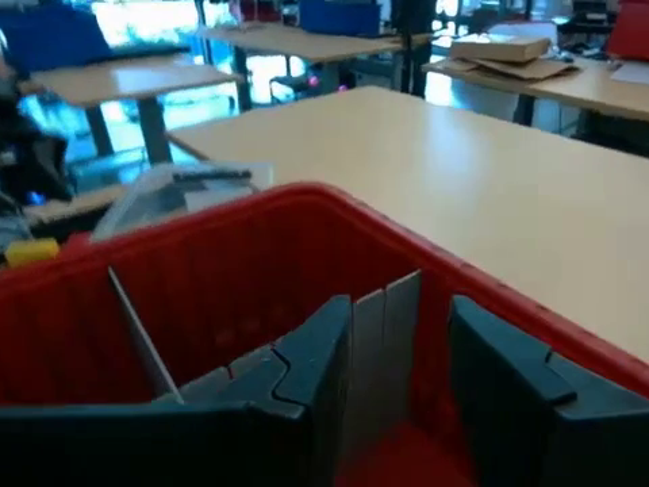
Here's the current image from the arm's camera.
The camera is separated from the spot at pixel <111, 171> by 303 cm.
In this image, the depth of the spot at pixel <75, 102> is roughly 176 cm.
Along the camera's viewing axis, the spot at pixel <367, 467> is 40 cm out.
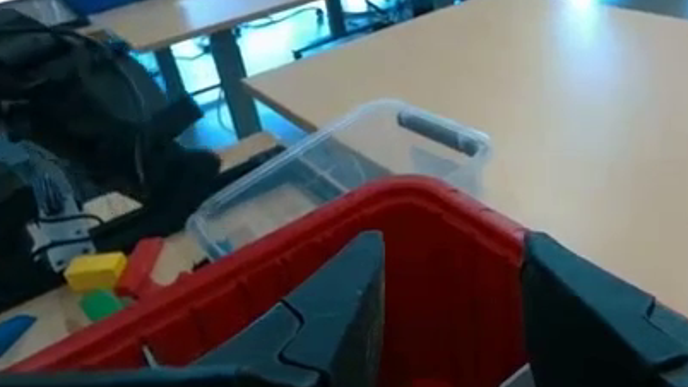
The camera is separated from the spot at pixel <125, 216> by 80 cm.
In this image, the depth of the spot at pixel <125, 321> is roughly 34 cm.
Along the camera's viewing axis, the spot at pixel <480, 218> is 36 cm out.
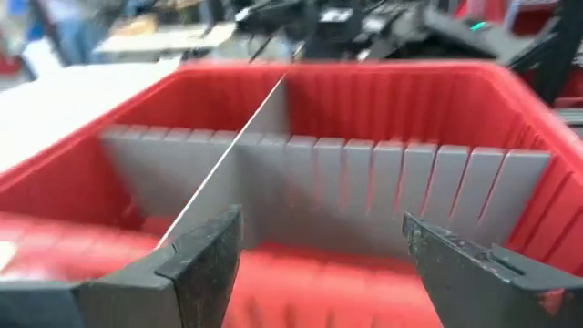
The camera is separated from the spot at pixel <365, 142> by 56 cm.
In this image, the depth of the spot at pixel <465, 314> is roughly 7 cm.
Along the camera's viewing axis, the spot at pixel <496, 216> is 32 cm out.
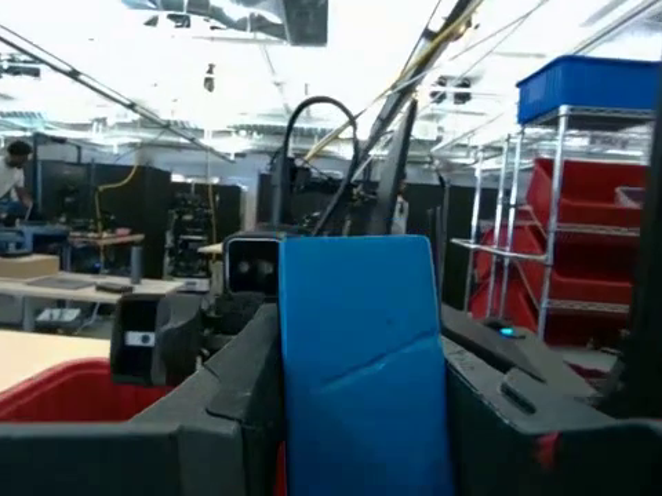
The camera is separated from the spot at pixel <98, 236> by 351 cm.
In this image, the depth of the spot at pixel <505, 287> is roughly 239 cm.
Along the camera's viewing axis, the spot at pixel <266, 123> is 507 cm out.
